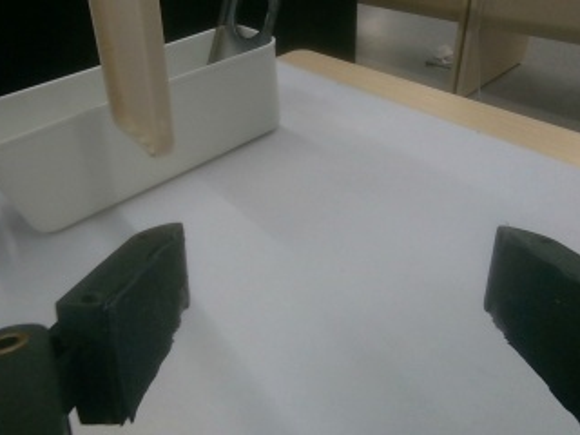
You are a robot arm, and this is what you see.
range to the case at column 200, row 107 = 36.7 cm
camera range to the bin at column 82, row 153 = 32.5 cm
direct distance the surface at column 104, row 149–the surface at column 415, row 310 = 27.7 cm
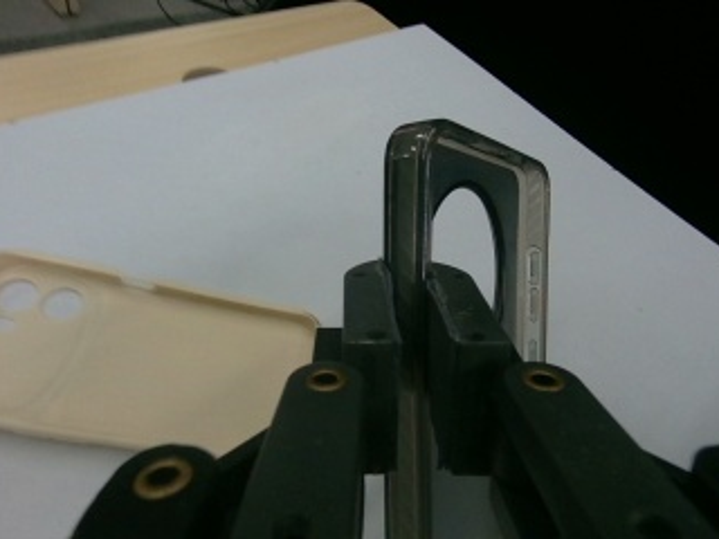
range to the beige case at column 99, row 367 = 22.4 cm
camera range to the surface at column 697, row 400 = 30.3 cm
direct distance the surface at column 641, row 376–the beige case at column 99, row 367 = 30.9 cm
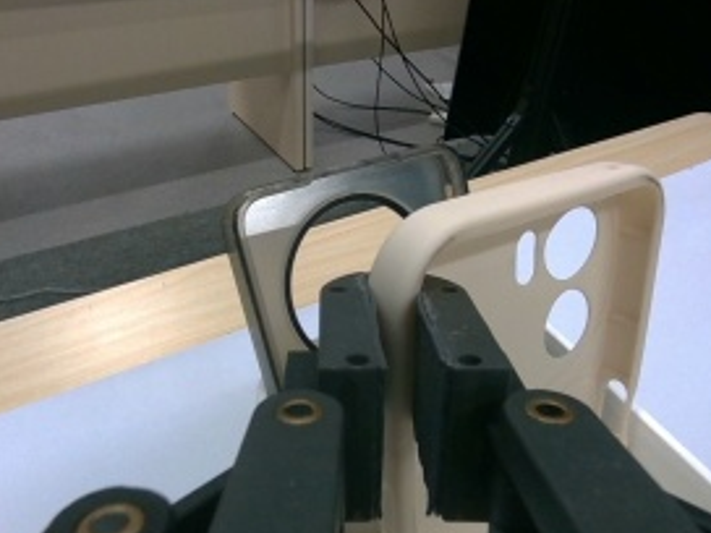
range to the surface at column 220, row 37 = 149.3 cm
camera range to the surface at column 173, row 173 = 182.6 cm
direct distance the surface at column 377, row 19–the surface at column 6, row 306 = 123.8 cm
